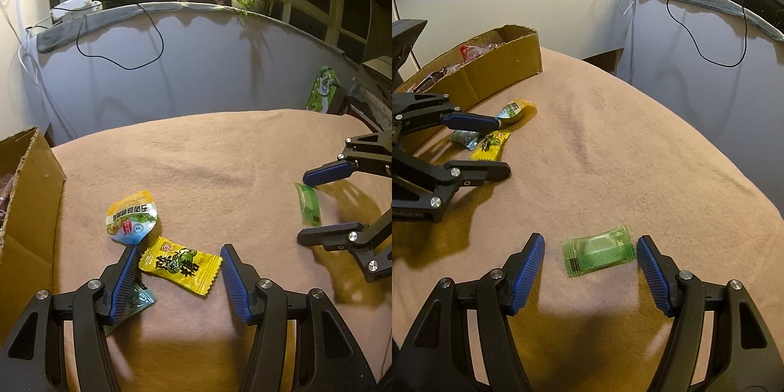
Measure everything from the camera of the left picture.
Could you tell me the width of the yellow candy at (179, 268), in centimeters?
2.5 centimeters
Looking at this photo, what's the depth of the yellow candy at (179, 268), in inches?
4.4 inches
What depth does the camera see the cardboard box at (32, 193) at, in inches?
3.9 inches
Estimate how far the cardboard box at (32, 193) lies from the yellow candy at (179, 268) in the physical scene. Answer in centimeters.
11.4 centimeters
